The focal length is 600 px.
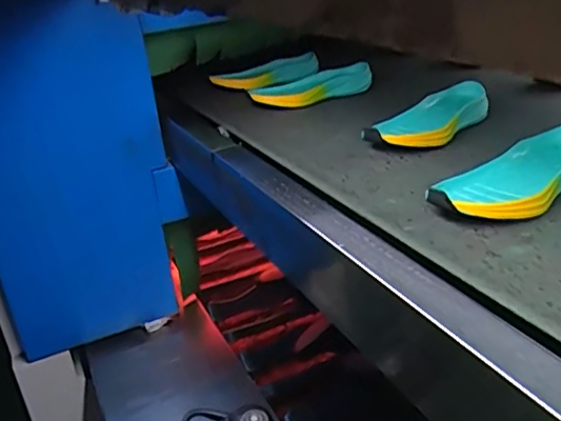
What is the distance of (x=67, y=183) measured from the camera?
4.267ft

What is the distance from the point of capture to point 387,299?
1036mm

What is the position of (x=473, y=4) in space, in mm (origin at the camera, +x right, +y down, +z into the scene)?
(53, -57, 164)

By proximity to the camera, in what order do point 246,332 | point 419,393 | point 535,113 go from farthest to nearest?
point 246,332
point 535,113
point 419,393

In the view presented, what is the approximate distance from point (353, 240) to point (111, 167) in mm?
883

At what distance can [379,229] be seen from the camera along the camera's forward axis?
1.829ft

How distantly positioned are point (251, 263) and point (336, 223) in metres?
0.962

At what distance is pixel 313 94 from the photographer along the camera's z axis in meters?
0.969

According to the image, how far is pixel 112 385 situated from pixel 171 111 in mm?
519

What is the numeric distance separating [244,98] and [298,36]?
23.5cm

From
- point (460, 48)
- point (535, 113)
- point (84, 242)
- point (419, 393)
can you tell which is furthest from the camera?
point (84, 242)

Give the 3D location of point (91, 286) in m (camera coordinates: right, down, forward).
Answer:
(-0.518, 0.209, 1.630)

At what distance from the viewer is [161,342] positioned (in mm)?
1144

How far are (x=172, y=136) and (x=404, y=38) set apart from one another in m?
0.850

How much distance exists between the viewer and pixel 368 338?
103.0 cm

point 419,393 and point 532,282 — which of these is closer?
point 532,282

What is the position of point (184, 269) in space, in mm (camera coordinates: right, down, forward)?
(-206, 128, 1284)

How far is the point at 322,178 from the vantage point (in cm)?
68.5

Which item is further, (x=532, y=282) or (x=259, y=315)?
(x=259, y=315)

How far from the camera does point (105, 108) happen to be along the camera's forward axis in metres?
1.097

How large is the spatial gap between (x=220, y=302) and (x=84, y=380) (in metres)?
0.328

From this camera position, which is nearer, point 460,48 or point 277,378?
point 460,48

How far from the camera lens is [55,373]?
3.677 ft
